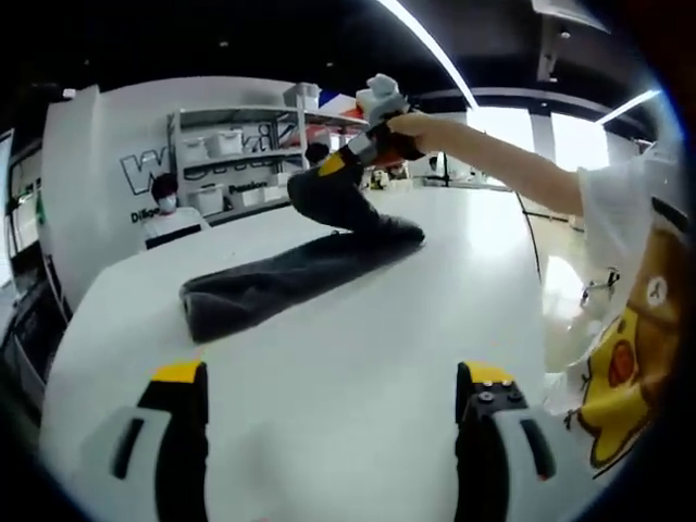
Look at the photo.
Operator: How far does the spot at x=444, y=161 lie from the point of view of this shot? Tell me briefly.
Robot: The camera is 214.7 cm from the spot at x=444, y=161.
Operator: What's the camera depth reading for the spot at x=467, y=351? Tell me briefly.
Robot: 17.6 cm.
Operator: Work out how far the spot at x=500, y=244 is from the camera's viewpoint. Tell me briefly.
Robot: Roughly 42.2 cm.
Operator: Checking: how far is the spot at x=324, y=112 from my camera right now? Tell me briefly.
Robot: Roughly 281.9 cm from the viewpoint.
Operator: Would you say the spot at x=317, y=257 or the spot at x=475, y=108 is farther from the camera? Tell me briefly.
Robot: The spot at x=475, y=108, by depth.
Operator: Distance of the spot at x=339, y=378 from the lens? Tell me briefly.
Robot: Approximately 17.1 cm.
